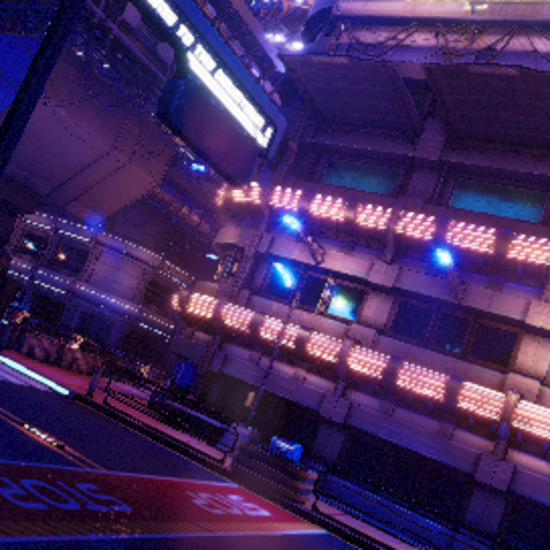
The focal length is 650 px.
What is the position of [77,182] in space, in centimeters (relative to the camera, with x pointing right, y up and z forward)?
(-1079, 502, 3441)

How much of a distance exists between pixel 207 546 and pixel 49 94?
24.7 m

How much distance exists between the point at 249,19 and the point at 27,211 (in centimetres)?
1526

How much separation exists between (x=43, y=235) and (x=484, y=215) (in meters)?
44.0

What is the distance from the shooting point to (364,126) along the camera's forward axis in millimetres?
23814

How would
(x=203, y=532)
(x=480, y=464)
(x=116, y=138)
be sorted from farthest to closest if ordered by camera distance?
(x=116, y=138) → (x=480, y=464) → (x=203, y=532)

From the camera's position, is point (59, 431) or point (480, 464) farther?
point (480, 464)

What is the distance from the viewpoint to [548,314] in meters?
19.3

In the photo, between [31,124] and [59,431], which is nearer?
[59,431]

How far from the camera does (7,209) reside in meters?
33.1

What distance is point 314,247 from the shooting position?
2254 centimetres

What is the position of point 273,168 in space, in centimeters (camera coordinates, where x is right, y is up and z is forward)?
(-11, 427, 2592)

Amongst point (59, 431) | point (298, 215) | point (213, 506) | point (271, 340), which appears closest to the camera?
point (213, 506)

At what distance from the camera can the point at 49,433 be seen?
13592 mm

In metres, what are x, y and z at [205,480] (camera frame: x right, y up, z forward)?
(-1.75, -5.00, 15.82)

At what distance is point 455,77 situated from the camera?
19.0 metres

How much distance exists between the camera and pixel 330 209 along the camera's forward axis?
22.6m

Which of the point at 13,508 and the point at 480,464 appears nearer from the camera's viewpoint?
the point at 13,508

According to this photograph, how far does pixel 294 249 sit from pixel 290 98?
8321 mm

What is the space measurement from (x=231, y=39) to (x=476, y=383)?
2101 cm

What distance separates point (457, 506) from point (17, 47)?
26.9 metres

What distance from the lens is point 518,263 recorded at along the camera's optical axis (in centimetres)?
1971

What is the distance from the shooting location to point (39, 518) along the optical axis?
819cm
